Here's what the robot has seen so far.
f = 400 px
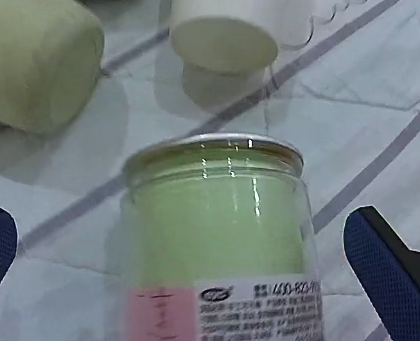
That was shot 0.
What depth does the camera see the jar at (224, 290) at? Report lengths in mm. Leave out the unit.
105

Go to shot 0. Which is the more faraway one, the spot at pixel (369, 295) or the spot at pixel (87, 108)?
spot at pixel (87, 108)

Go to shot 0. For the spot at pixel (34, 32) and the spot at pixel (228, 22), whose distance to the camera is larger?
spot at pixel (228, 22)

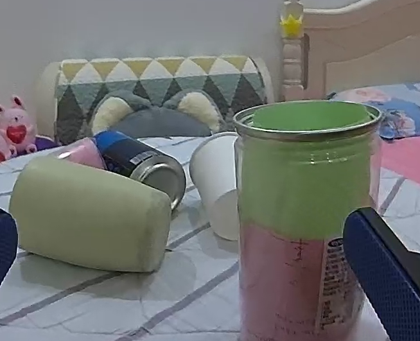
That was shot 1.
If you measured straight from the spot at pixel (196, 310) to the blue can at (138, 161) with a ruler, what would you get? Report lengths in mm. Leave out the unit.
152

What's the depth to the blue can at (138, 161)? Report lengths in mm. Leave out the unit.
343

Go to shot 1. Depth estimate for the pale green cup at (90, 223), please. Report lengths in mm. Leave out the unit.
253

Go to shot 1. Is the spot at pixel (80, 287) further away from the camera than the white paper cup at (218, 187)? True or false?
False

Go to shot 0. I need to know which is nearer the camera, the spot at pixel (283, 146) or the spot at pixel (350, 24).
spot at pixel (283, 146)

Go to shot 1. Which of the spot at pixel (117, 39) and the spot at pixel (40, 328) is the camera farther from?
spot at pixel (117, 39)

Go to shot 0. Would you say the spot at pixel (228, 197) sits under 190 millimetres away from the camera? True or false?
True

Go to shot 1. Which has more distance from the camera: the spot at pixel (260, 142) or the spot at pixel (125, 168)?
spot at pixel (125, 168)

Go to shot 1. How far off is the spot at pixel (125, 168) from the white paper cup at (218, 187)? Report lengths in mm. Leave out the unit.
88

